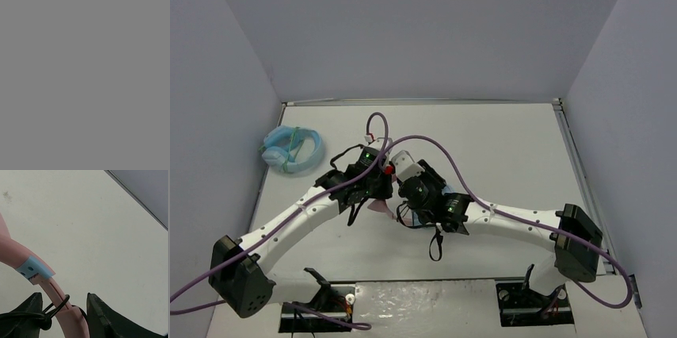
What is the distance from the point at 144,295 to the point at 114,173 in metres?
0.351

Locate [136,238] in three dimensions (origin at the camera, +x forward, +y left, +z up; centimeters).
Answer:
(55.5, -13.7, 4.1)

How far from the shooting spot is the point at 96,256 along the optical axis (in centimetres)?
44.6

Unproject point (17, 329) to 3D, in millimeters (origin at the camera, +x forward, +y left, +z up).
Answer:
(74, 25, -29)

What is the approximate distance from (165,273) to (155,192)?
237 mm

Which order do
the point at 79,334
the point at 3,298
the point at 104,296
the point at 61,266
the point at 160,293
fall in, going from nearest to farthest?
1. the point at 79,334
2. the point at 3,298
3. the point at 61,266
4. the point at 104,296
5. the point at 160,293

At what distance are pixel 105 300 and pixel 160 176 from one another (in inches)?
14.86

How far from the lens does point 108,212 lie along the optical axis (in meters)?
0.514

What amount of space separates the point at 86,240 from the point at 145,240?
21.2 cm

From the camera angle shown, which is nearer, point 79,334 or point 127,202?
point 79,334

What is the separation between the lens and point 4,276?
310 mm

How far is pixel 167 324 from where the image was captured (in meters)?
0.528

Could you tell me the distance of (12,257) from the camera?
0.451ft

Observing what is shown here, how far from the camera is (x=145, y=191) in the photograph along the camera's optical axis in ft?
2.066

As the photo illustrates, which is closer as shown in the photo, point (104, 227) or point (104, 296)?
point (104, 296)

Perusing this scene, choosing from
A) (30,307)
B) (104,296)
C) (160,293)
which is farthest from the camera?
(160,293)

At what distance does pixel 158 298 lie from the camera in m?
0.539

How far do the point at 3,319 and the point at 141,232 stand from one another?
533 millimetres

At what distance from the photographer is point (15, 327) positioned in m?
0.076

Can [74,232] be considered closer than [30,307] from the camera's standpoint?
No

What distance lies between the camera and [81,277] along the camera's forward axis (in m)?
0.404

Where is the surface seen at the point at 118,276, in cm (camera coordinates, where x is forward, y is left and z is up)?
(46.8, -7.6, -5.1)

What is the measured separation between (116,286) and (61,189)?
0.244m
